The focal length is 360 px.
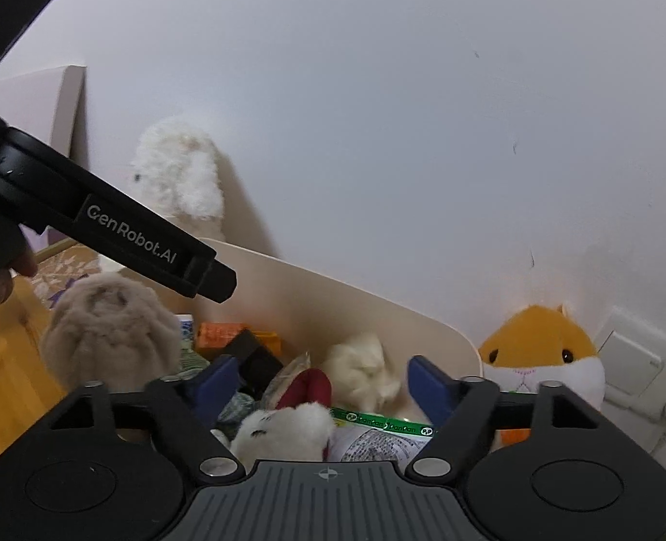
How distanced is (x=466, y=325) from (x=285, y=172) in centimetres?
24.9

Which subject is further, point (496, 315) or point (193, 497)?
point (496, 315)

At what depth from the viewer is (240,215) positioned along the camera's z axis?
0.435 metres

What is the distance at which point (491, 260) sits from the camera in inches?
12.25

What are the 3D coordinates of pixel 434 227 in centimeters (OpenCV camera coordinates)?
(9.4, -4.0, 32.7)

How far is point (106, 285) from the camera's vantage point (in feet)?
0.674

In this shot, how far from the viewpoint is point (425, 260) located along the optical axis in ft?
1.129

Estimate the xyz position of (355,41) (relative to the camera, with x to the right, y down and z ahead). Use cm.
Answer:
(2.1, -21.0, 28.6)

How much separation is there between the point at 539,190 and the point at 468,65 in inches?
4.69

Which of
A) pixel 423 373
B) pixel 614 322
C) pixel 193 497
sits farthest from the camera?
pixel 614 322

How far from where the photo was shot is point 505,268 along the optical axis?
30.7 centimetres

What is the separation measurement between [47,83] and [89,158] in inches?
7.95

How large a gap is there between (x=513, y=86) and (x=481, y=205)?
0.109 meters

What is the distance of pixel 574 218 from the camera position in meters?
0.258

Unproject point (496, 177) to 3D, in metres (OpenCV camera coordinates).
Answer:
(0.139, -0.080, 0.280)

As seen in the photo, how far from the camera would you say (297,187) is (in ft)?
1.249

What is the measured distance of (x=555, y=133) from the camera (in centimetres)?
24.1

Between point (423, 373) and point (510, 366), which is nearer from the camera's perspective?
point (423, 373)

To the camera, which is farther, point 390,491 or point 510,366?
point 510,366

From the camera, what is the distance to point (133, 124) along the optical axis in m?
0.471

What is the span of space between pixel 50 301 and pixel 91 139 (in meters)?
0.327

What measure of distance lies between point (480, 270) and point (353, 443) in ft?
0.658

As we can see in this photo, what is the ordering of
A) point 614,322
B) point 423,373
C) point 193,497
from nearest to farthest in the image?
1. point 193,497
2. point 423,373
3. point 614,322
